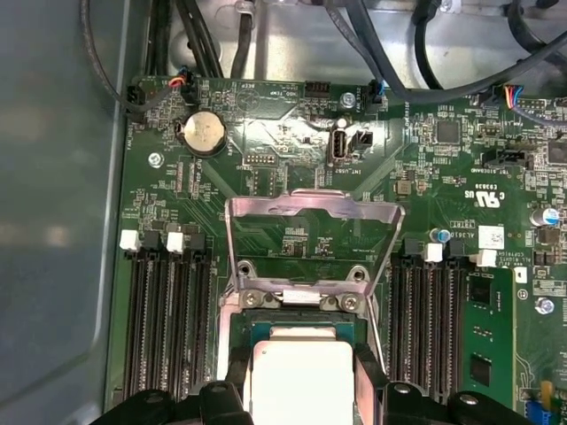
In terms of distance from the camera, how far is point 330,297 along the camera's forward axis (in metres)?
0.165

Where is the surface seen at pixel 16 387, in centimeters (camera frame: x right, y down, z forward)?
(-8.4, 5.4, 11.1)

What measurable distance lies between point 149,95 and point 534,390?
0.239 meters

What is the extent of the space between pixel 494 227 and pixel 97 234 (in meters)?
0.190

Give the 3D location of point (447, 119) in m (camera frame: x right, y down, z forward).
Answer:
(0.085, -0.049, 0.179)

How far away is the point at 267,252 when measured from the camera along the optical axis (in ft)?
0.562

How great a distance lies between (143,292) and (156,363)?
3.4 centimetres

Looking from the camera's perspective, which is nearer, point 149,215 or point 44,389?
point 44,389

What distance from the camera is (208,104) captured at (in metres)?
0.177

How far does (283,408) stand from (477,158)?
15.2 centimetres

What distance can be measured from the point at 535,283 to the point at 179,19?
23.5 centimetres

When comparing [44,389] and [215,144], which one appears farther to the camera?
[215,144]

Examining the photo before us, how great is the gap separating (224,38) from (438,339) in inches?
7.64

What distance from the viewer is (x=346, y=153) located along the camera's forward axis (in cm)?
17.6

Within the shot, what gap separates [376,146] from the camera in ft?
0.581

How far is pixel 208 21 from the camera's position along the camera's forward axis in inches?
7.84

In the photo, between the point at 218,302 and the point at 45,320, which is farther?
the point at 218,302

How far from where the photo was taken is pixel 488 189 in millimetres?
176

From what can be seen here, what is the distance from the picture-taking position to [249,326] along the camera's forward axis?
15.6 cm

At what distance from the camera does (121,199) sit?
0.172 m

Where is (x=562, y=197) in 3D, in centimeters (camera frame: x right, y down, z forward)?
(14.2, -0.9, 17.7)

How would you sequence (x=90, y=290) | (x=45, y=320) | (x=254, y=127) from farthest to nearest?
(x=254, y=127) > (x=90, y=290) > (x=45, y=320)

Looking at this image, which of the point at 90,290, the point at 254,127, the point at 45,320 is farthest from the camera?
the point at 254,127
